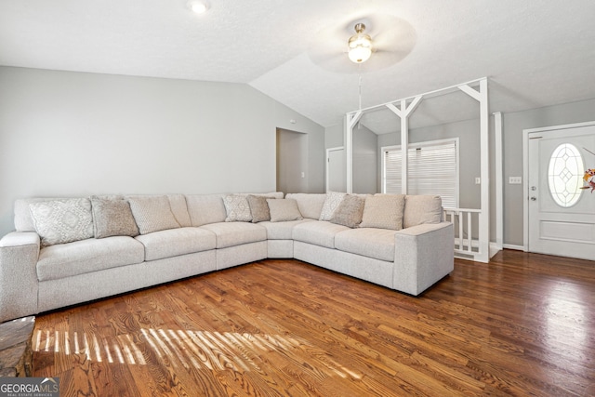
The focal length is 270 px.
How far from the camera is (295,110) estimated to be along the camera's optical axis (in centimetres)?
552

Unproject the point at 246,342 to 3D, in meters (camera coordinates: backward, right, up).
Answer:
(-1.78, -0.33, -0.94)

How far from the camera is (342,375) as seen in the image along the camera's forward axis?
4.84ft

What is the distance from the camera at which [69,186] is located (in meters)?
3.22

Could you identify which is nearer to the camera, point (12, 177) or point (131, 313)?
point (131, 313)

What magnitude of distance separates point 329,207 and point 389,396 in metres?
2.73

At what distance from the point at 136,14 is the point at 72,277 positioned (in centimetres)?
235

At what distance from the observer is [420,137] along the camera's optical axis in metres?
5.19

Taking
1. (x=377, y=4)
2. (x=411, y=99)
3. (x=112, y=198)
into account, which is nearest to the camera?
(x=377, y=4)

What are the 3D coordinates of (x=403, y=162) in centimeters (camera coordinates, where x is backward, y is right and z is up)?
(-430, 167, 57)

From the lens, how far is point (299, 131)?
571 cm

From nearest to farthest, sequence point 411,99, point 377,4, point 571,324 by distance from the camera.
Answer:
point 571,324, point 377,4, point 411,99

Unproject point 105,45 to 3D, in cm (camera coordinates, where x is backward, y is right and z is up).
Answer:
(-283, -198, 158)

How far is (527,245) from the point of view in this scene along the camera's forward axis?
4.18 meters

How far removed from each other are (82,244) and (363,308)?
2.55m

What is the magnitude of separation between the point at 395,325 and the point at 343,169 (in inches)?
164

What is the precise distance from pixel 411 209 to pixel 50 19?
13.0ft

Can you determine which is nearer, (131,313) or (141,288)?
(131,313)

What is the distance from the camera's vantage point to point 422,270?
8.29ft

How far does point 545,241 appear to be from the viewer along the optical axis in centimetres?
404

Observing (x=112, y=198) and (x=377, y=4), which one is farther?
(x=112, y=198)

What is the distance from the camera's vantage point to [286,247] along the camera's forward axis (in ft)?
12.4

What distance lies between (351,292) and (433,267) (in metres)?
0.85
